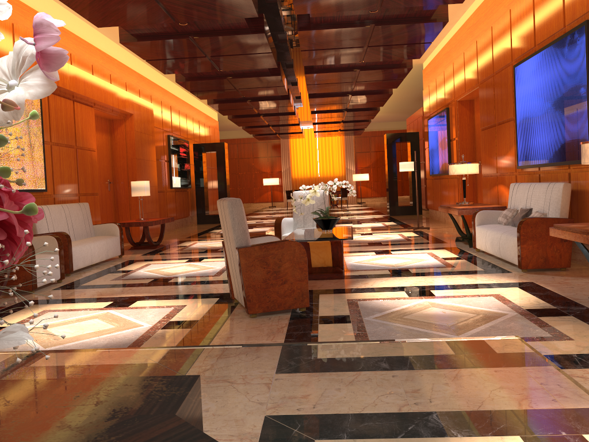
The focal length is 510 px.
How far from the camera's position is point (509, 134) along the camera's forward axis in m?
7.59

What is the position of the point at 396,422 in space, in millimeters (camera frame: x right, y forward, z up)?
(123, 613, -266)

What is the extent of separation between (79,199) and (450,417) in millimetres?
8862

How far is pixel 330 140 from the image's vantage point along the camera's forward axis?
88.4 feet

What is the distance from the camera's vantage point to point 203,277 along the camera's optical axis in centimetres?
608

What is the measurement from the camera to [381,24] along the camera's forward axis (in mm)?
7333

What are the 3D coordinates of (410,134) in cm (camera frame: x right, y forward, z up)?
(349, 1534, 199)

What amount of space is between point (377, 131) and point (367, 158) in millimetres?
1509

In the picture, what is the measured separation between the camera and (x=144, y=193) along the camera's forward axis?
9.42 meters

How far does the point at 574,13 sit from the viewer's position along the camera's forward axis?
18.1 feet

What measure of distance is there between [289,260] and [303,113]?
18290 mm

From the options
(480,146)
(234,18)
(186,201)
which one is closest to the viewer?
(234,18)

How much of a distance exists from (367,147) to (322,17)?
2006 cm

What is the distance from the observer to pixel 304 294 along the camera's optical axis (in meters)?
4.15

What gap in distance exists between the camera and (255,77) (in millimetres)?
10393

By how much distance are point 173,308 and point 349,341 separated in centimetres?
385

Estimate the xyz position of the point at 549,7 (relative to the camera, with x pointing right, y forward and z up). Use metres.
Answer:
(3.06, 6.12, 2.31)

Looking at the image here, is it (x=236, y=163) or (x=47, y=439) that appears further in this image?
(x=236, y=163)

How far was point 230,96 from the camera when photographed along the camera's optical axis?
12.4 m

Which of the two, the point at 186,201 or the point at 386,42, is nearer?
the point at 386,42

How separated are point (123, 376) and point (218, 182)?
1506 cm

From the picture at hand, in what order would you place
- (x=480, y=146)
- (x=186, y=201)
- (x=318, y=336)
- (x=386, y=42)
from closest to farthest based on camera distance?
(x=318, y=336) < (x=386, y=42) < (x=480, y=146) < (x=186, y=201)

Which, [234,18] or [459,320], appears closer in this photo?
[459,320]
